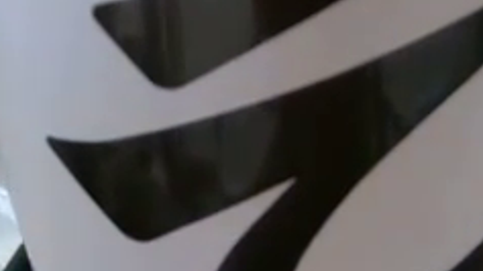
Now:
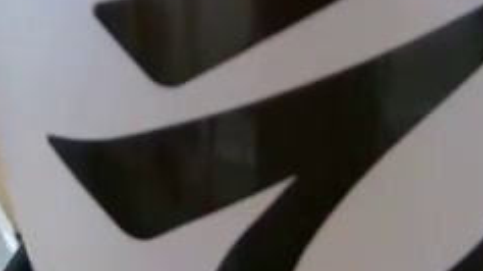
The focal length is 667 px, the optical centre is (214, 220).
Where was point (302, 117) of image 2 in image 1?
on the gripper
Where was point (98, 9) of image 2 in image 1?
on the gripper
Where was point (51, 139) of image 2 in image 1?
on the gripper
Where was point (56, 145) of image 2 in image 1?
on the gripper
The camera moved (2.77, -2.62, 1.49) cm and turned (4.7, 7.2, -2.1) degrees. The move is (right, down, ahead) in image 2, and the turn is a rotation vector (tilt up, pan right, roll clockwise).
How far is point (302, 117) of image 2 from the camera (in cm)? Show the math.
In image 1: it moves with the camera, so can't triangulate
Depth by eye ~ 5.1 cm
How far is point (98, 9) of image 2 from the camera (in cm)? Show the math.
In image 1: it moves with the camera, so can't triangulate
Depth by eye ~ 5.0 cm
